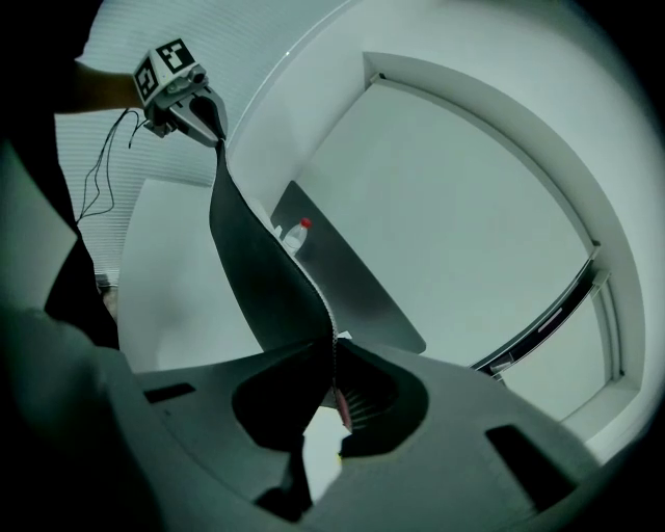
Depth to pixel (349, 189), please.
71.0 cm.
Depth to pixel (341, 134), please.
71.8 cm.
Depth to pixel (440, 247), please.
51.3 cm.
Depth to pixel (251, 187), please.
81.9 cm.
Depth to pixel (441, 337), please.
51.1 cm.
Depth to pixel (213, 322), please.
31.8 cm.
